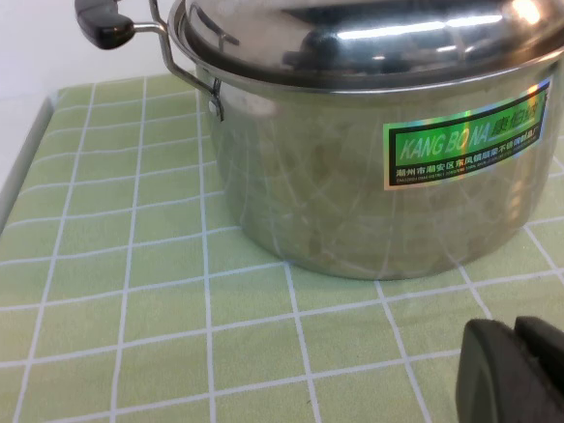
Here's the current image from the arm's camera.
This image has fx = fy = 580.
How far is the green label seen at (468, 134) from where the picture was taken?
264 mm.
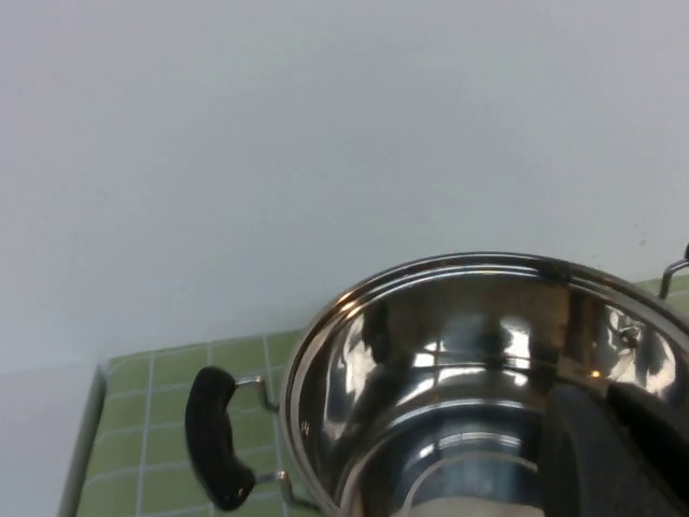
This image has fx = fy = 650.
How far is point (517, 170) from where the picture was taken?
508 mm.
